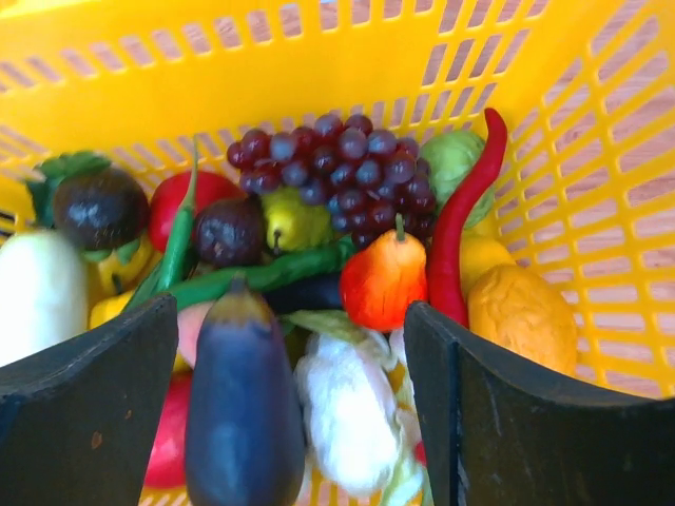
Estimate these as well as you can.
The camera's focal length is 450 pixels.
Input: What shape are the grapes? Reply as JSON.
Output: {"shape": "round"}
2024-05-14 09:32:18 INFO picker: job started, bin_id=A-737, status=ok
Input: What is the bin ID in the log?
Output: A-737
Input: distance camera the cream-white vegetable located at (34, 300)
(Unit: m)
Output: 0.282
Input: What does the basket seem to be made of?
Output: Yellow plastic
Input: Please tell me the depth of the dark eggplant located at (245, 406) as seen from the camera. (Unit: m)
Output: 0.244
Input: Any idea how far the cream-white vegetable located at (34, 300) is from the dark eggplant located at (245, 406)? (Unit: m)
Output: 0.162
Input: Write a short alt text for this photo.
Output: A robot gripper reaches into a yellow basket filled with colorful fruits and vegetables.
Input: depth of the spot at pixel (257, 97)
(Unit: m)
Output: 0.268
